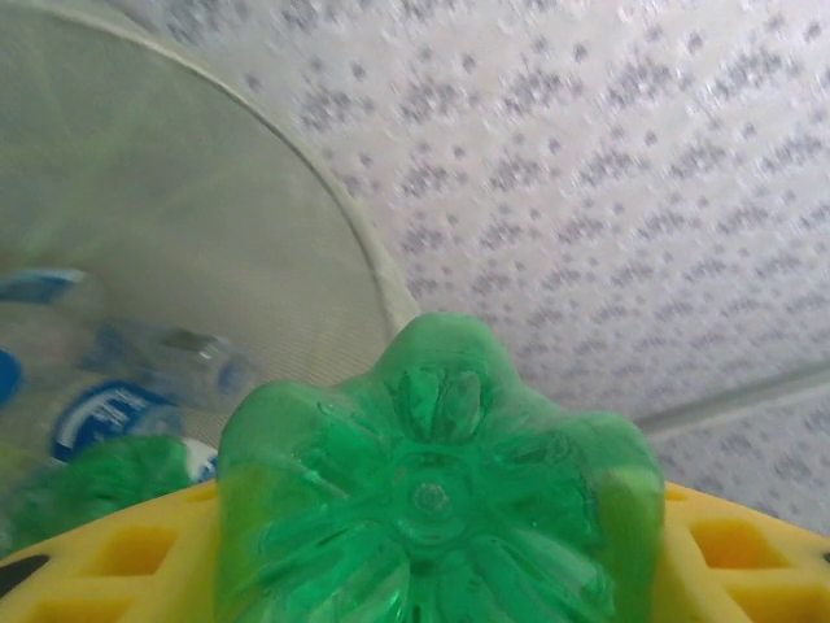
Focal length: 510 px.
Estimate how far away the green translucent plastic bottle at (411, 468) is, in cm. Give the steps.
Real span ~ 6.0 cm
Edge pixels: (219, 468), (658, 468)
Span in the image = 658 - 219 = 439 px
Distance from the camera = focal length * real span / span in the image = 510 * 6.0 / 439 = 7.0 cm
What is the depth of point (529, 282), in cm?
63.4
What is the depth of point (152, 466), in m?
0.234
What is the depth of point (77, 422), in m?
0.297
